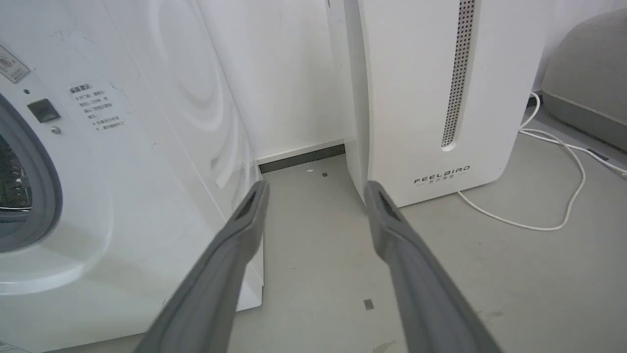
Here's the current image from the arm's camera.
Q: So how far away from us is the spot at pixel (257, 149) in this picture? Measure in cm. Answer in JSON.
A: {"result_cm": 87.3}
Q: Pick the farther one: the spot at pixel (554, 123) or the spot at pixel (121, 319). Answer in JSON.
A: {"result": "spot at pixel (554, 123)"}
Q: between the spot at pixel (88, 35) and the spot at pixel (470, 192) which is further from camera
Answer in JSON.
A: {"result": "spot at pixel (470, 192)"}
Q: Range to the spot at pixel (46, 145)? Measure in cm. Answer in JSON.
A: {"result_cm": 26.3}
Q: Give the depth of the spot at pixel (104, 48) relative to the camera. Measure in cm. Answer in JSON.
A: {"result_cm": 21.5}
